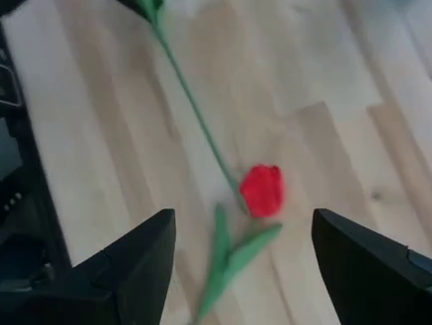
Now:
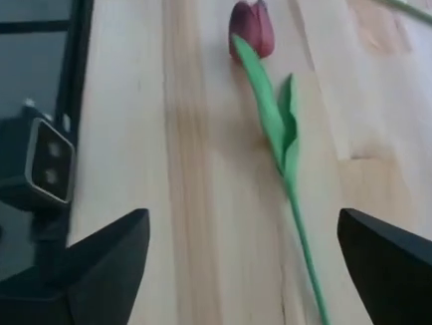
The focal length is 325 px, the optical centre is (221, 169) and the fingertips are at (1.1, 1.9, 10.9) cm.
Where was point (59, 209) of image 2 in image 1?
[17, 111]
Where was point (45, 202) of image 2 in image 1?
[4, 108]
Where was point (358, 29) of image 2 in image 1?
out of view
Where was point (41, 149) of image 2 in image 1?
out of view
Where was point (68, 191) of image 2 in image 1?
[18, 98]
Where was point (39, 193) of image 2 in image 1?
out of view
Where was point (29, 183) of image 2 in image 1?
out of view
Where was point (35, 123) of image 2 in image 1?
out of view
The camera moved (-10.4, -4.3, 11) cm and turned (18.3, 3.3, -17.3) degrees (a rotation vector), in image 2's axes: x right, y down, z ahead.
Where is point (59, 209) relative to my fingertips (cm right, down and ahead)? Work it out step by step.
In image 1: (17, 111)
Lens distortion: small
Corrected for the turn = (17, 111) rotated by (-18.3, -3.3, 17.3) degrees = (9, 153)
Parallax in y = 153 - 209 = -56 px
Pixels from centre = 153 - 169 = -16 px
Depth = (focal length * move down - pixels from centre * move ahead) / parallax = (325 * (-4.3) - (-16) * 11) / (-56) = (-1397.5 - (-176)) / (-56) = -1221.5 / (-56) = 21.8 cm
Right of the camera = (x - centre x) * depth / focal length = (59 - 221) * 21.8 / 325 = -10.9 cm
Down from the camera = (y - centre y) * depth / focal length = (209 - 169) * 21.8 / 325 = 2.7 cm
Offset = (right, down, depth) - fingertips = (-10.9, 2.7, 21.8) - (1.1, 1.9, 10.9) = (-12.0, 0.8, 10.9) cm
Between the fingers? no
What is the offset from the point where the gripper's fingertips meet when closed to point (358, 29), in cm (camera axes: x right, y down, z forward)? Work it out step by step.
In image 1: out of view, so can't triangulate
Depth by eye ~ 29.0 cm
Right of the camera ~ 12.4 cm
Down from the camera ~ -12.7 cm
Offset = (right, down, depth) - fingertips = (12.4, -12.7, 29.0) - (1.1, 1.9, 10.9) = (11.3, -14.6, 18.1) cm
Between the fingers? no
